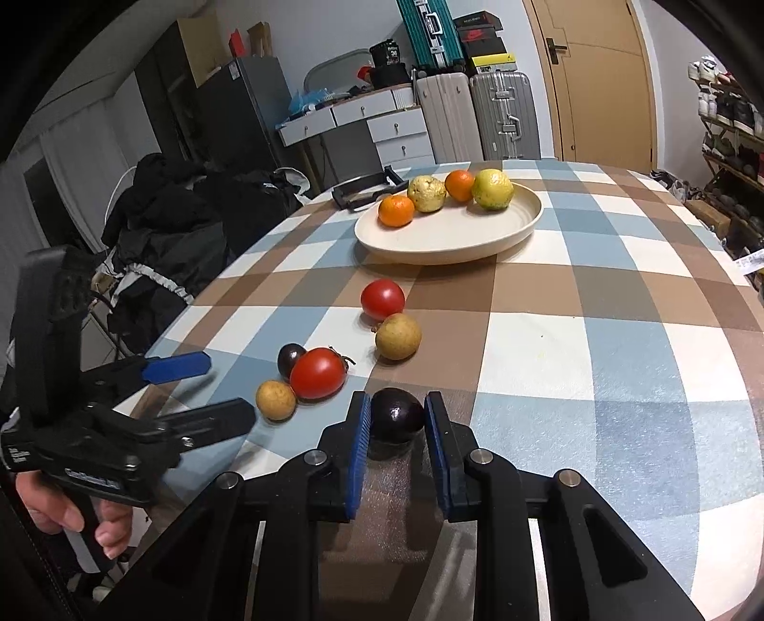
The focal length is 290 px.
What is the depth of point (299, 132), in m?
1.589
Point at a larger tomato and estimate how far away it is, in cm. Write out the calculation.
Location: (319, 371)
Endpoints: (304, 398), (333, 349)
Size in pixels = √((333 − 304)² + (398 − 349)²) = 57 px
True size ≈ 3.4 cm
Depth = focal length × true size / size in pixels = 290 × 3.4 / 57 = 17.3 cm
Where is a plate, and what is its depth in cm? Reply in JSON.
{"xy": [457, 233], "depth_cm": 28.4}
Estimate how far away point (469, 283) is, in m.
0.224
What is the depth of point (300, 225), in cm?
46.4
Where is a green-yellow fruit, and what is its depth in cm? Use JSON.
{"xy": [492, 188], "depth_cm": 27.7}
